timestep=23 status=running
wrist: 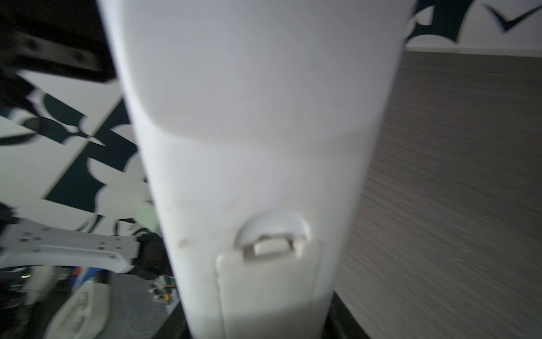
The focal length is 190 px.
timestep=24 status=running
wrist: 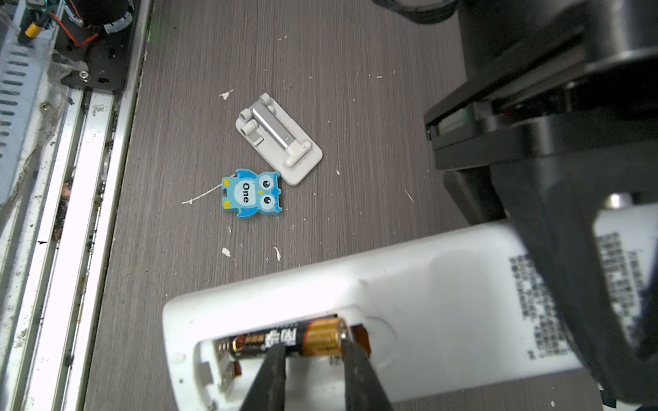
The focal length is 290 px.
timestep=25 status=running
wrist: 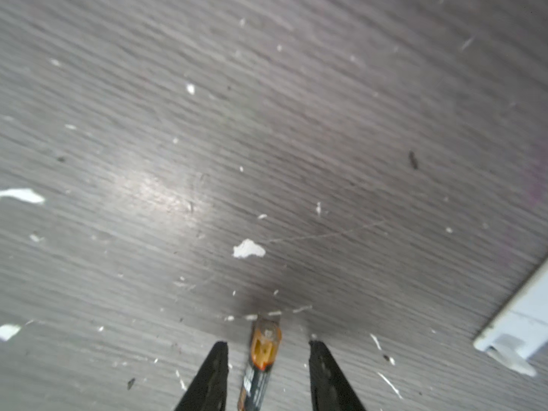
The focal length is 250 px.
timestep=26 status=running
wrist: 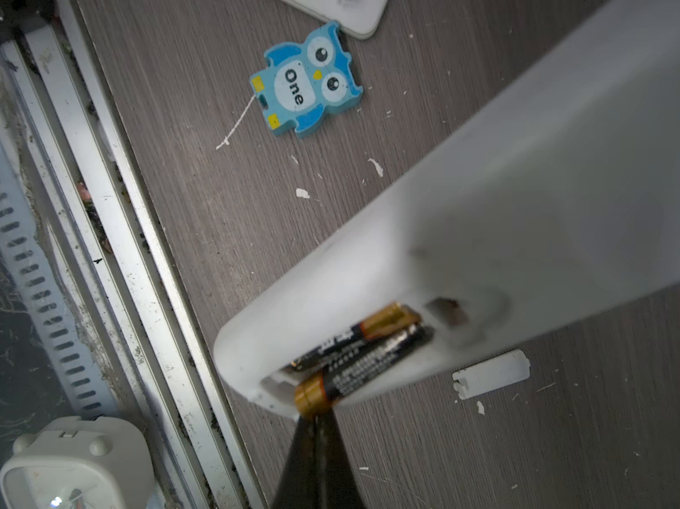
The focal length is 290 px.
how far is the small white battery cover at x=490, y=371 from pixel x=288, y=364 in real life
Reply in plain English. Pixel x=288, y=364 and the small white battery cover at x=490, y=371 sit about 23.1 cm from each other.
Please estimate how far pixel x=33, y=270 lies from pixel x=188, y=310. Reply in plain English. The 3D distance between pixel x=33, y=270 and pixel x=188, y=310 comes to 12.8 cm.
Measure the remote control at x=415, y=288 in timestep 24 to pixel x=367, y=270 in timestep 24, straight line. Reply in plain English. In the real scene, the remote control at x=415, y=288 in timestep 24 and pixel x=367, y=270 in timestep 24 are separated by 1.6 cm, point to point.
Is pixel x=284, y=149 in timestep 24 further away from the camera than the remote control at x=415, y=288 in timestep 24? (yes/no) Yes
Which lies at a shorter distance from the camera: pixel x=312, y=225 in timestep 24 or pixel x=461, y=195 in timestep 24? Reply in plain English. In the comparison between pixel x=312, y=225 in timestep 24 and pixel x=461, y=195 in timestep 24, the closer to the camera is pixel x=461, y=195 in timestep 24.
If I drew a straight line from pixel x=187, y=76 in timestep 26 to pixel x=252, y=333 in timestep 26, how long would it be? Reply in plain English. Pixel x=187, y=76 in timestep 26 and pixel x=252, y=333 in timestep 26 sit about 21.5 cm from each other.
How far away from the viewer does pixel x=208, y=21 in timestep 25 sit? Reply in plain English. The distance between the lens and pixel x=208, y=21 in timestep 25 is 6.5 cm.
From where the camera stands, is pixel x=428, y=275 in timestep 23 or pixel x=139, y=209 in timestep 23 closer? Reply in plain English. The nearer to the camera, of pixel x=428, y=275 in timestep 23 and pixel x=139, y=209 in timestep 23, is pixel x=428, y=275 in timestep 23.
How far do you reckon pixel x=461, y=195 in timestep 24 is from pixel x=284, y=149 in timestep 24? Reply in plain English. Pixel x=461, y=195 in timestep 24 and pixel x=284, y=149 in timestep 24 sit about 27.5 cm from each other.
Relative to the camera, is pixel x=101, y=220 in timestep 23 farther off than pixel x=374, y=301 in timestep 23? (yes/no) Yes
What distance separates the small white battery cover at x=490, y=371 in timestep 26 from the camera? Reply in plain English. Measured from the camera, the small white battery cover at x=490, y=371 in timestep 26 is 25.2 cm away.
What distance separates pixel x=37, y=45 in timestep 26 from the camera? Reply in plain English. The camera sees pixel x=37, y=45 in timestep 26 at a depth of 19.7 cm.
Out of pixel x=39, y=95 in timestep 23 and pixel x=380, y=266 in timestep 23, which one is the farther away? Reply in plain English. Of pixel x=39, y=95 in timestep 23 and pixel x=380, y=266 in timestep 23, the one sitting further away is pixel x=39, y=95 in timestep 23.
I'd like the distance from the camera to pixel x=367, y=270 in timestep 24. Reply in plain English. Pixel x=367, y=270 in timestep 24 is at a depth of 10.1 cm.
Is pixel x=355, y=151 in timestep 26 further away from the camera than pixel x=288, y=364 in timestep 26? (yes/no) Yes
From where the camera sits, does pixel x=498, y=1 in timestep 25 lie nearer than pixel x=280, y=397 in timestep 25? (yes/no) Yes
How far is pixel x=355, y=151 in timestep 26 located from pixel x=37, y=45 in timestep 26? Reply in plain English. The direct distance between pixel x=355, y=151 in timestep 26 and pixel x=37, y=45 in timestep 26 works out to 25.0 cm.
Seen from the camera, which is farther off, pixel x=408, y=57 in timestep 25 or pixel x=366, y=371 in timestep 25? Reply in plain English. Of the two, pixel x=408, y=57 in timestep 25 and pixel x=366, y=371 in timestep 25, the farther is pixel x=366, y=371 in timestep 25.
